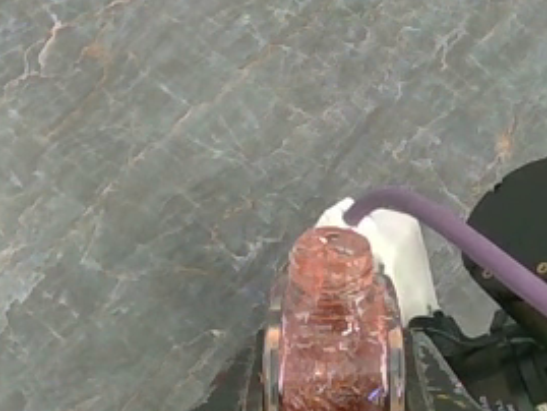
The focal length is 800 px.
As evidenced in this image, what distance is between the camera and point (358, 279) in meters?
0.119

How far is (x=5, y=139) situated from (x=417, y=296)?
0.887ft

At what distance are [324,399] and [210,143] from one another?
1.355 ft

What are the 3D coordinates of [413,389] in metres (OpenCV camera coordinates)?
(0.021, 0.028, 0.118)

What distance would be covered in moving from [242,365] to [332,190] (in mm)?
393

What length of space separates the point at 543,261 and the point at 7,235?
32.0 cm

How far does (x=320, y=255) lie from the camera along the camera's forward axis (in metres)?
0.118

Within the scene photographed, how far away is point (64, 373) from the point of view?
1.449 ft

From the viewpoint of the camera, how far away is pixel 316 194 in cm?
51.5

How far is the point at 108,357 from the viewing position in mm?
450

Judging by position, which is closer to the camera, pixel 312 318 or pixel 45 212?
pixel 312 318

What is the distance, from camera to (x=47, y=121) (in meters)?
0.499

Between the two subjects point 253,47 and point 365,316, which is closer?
point 365,316

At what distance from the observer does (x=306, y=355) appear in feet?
0.370

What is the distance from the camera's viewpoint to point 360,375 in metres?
0.111

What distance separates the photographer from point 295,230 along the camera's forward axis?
502mm

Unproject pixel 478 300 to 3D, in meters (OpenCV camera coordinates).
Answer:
(0.134, 0.062, 0.508)

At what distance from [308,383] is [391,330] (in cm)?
1.6

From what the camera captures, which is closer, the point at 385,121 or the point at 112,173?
the point at 112,173

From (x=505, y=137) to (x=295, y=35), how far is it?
16.5 centimetres

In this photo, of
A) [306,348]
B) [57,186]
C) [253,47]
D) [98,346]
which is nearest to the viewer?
[306,348]

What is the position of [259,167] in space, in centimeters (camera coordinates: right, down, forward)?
(-0.8, -2.3, 51.5)

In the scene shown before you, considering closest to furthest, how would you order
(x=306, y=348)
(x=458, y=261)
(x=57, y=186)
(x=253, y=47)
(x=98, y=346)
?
1. (x=306, y=348)
2. (x=98, y=346)
3. (x=57, y=186)
4. (x=458, y=261)
5. (x=253, y=47)
